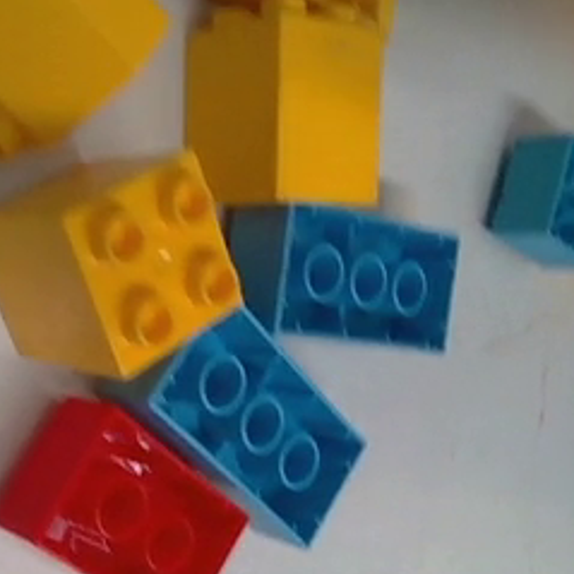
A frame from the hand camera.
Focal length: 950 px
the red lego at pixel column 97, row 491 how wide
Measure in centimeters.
3.0 centimeters
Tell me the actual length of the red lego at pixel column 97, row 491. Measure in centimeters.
5.1 centimeters
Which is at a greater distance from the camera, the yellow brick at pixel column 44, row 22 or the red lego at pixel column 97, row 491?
the red lego
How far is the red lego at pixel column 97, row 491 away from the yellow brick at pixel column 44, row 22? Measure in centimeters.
8.8 centimeters
